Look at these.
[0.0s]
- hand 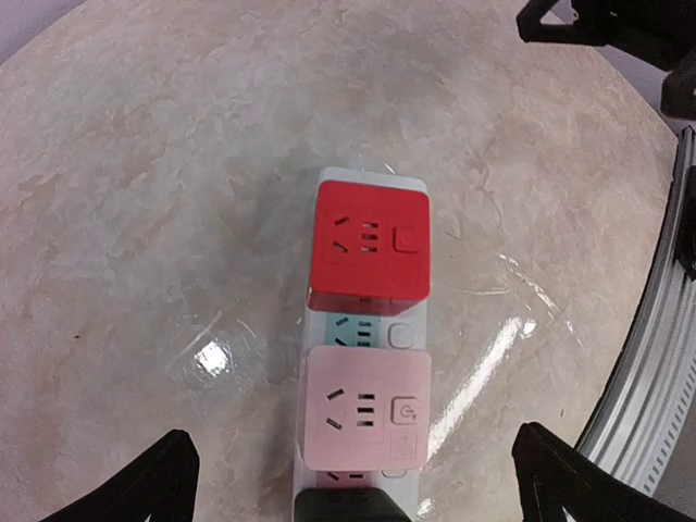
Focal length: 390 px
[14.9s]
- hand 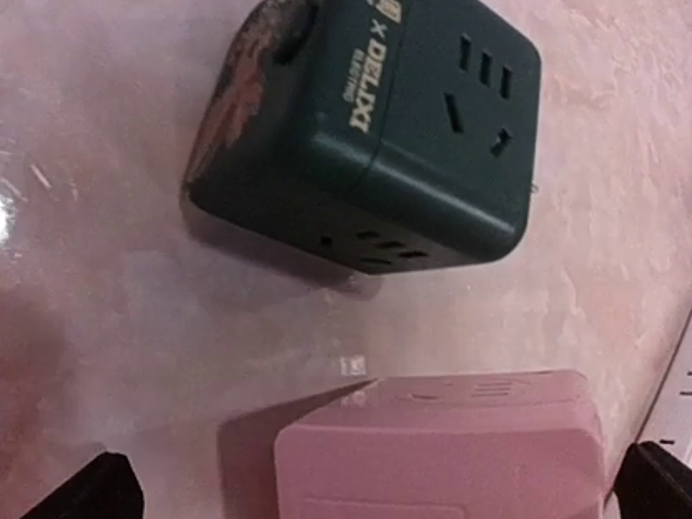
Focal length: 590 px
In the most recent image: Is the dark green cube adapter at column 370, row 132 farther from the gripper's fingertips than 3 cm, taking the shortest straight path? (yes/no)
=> Yes
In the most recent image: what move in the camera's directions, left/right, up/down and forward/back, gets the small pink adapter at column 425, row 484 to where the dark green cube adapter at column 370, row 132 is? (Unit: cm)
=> Left: 0.9 cm, then up: 5.8 cm, then forward: 0.9 cm
